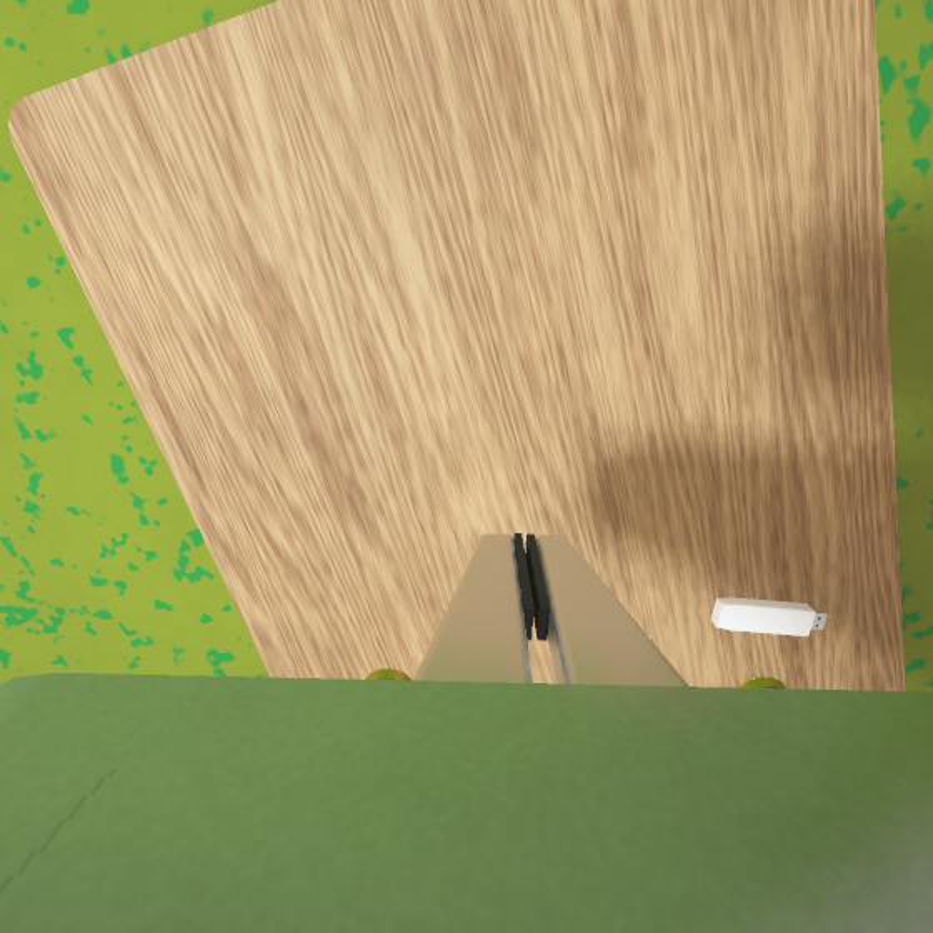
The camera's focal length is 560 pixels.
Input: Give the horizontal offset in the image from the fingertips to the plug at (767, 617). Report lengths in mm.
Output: 118 mm to the right
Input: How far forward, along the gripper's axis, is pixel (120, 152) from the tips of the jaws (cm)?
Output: approximately 13.3 cm
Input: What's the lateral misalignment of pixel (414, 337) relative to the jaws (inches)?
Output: 1.3 in to the left
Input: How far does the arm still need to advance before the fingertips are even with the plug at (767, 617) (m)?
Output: approximately 0.114 m
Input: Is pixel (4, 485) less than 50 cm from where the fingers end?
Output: yes
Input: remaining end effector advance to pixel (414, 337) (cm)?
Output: approximately 12.8 cm
